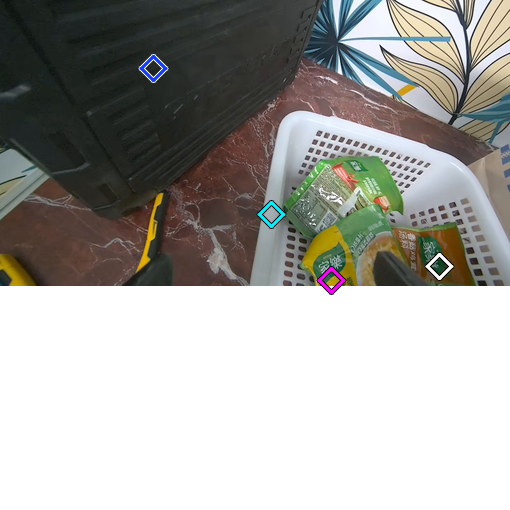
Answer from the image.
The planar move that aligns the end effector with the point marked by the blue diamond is 83mm to the left and 64mm up.
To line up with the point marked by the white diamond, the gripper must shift right.
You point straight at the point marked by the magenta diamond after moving 64mm to the right and 144mm down.
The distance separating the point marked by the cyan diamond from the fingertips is 88mm.
